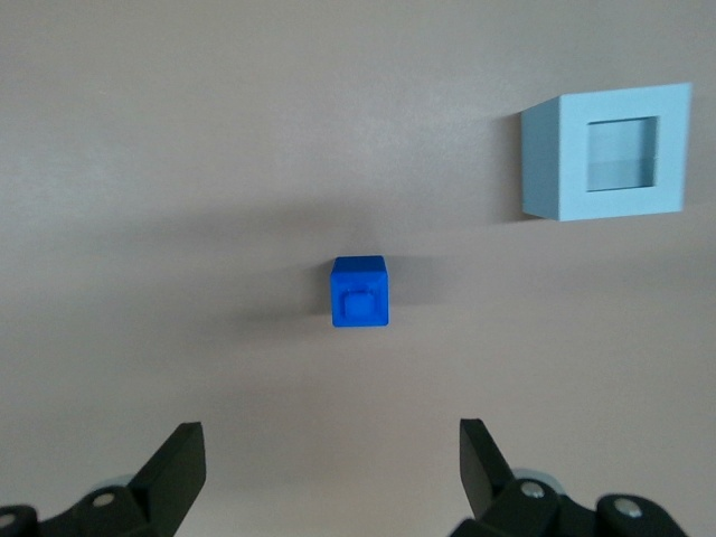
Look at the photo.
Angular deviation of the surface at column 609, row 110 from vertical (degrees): 88
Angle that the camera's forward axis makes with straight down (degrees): 12
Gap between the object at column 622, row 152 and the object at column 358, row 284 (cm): 12.9
